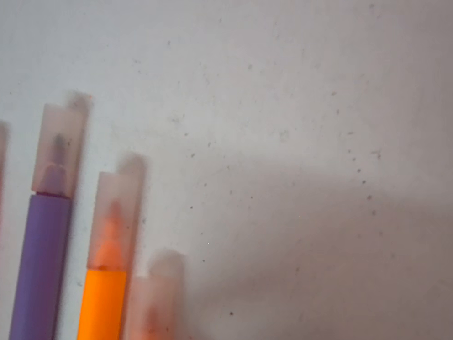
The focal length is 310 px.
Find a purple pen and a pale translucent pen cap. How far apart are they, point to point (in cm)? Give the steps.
Purple pen: at (36, 300), depth ≈ 12.7 cm
Pale translucent pen cap: at (55, 176), depth ≈ 13.1 cm
Offset in the image plane ≈ 4.9 cm
Depth offset = 13.1 − 12.7 = 0.4 cm
Straight-line distance = √(offset in the image plane² + depth offset²) = √(4.9² + 0.4²) = 4.9 cm
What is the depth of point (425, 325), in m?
0.093
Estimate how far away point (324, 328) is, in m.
0.102
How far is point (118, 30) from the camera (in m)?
0.138
